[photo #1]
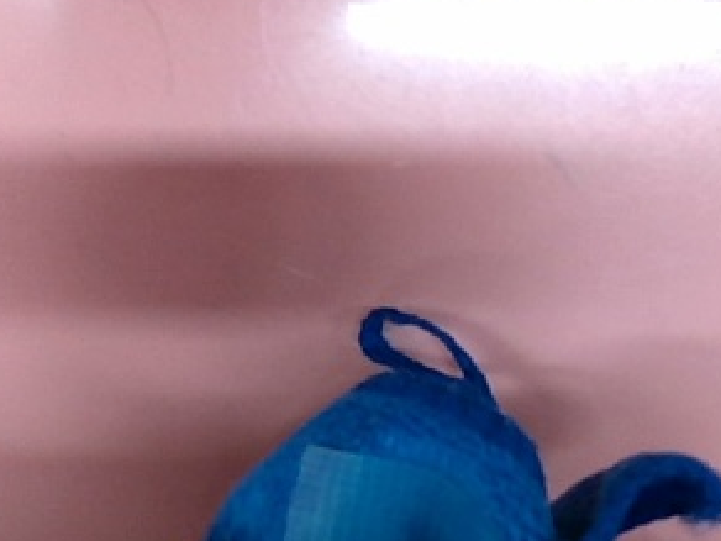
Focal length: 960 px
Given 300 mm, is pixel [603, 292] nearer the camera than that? yes
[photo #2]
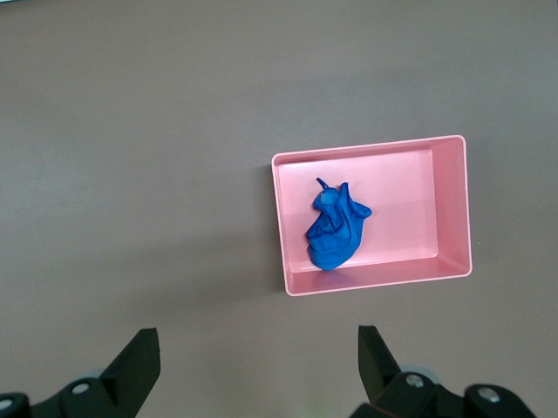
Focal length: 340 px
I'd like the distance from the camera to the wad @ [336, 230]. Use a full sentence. From the viewpoint of this photo, the wad @ [336, 230] is 620 mm away.
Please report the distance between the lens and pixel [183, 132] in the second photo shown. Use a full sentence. The distance from the camera to pixel [183, 132] in the second photo shown comes out to 636 mm.
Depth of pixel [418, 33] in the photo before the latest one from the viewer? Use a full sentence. Relative to the camera, pixel [418, 33] in the photo before the latest one sits at a depth of 165 mm.
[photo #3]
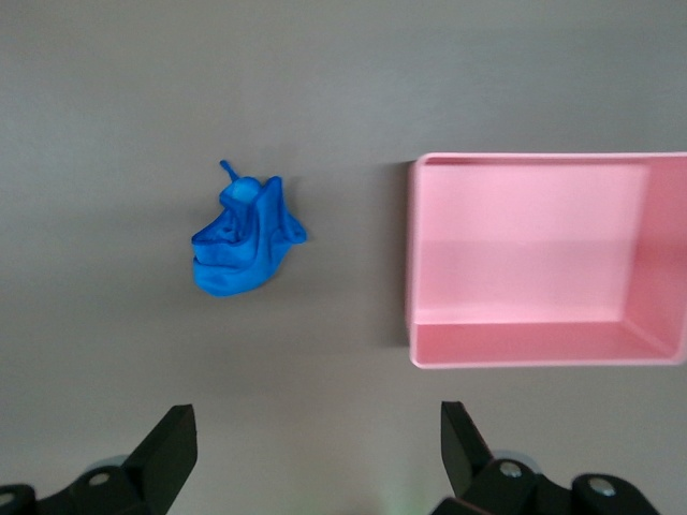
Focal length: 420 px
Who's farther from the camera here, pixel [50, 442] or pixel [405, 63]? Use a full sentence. Between pixel [50, 442] and pixel [405, 63], the one lying at greater depth is pixel [50, 442].
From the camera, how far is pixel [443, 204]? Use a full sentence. The camera is separated from pixel [443, 204] by 524 mm.
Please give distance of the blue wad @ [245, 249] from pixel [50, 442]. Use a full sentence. Measured point to point, the blue wad @ [245, 249] and pixel [50, 442] are 436 mm apart.
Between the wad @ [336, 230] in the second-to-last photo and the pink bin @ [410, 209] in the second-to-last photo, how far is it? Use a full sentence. Going straight from the pink bin @ [410, 209] in the second-to-last photo to the wad @ [336, 230] in the second-to-last photo covers 160 mm.
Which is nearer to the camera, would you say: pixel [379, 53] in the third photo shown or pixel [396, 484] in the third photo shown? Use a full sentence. Between pixel [379, 53] in the third photo shown and pixel [396, 484] in the third photo shown, the one that comes first in depth is pixel [379, 53] in the third photo shown.
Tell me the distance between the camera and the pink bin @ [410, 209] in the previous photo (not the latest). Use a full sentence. In camera coordinates, the pink bin @ [410, 209] in the previous photo (not the latest) has a depth of 657 mm.
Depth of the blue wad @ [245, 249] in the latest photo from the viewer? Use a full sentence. The z-distance from the camera to the blue wad @ [245, 249] in the latest photo is 499 mm.
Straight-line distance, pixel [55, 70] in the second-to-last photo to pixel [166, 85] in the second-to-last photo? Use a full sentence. The segment joining pixel [55, 70] in the second-to-last photo and pixel [166, 85] in the second-to-last photo has a length of 209 mm.
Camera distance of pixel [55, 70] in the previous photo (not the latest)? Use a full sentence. The estimated depth of pixel [55, 70] in the previous photo (not the latest) from the camera is 622 mm.
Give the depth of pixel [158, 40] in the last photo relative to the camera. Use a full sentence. Pixel [158, 40] in the last photo sits 473 mm from the camera.
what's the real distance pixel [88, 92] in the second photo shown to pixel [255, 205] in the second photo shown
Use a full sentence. In the real scene, pixel [88, 92] in the second photo shown and pixel [255, 205] in the second photo shown are separated by 378 mm, point to point.
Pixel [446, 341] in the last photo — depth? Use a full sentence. The scene depth at pixel [446, 341] in the last photo is 526 mm.
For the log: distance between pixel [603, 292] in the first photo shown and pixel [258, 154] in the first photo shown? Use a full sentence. As the crow flies, pixel [603, 292] in the first photo shown to pixel [258, 154] in the first photo shown is 66 mm.
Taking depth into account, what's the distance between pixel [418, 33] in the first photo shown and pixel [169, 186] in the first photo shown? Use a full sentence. The actual distance between pixel [418, 33] in the first photo shown and pixel [169, 186] in the first photo shown is close to 51 mm.
